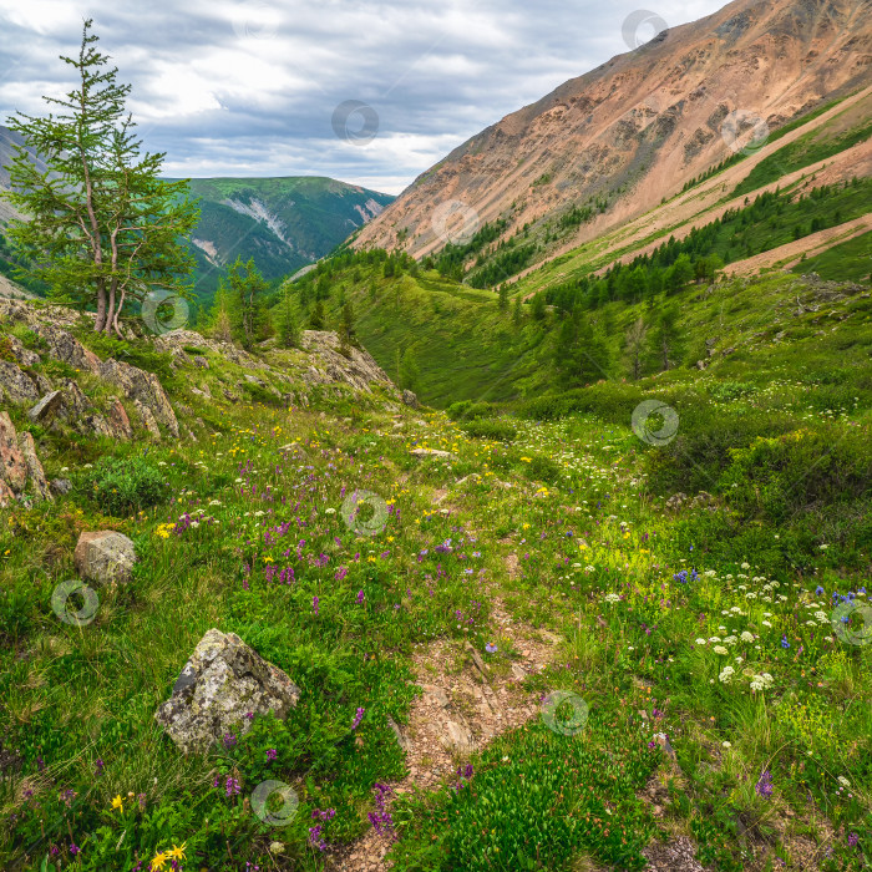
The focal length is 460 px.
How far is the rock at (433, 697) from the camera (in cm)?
536.3
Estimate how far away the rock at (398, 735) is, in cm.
471.1
